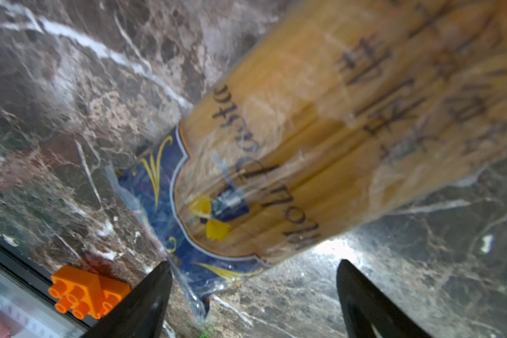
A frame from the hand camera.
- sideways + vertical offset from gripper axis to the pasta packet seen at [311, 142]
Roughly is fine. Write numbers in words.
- right by two centimetres, up by seven centimetres
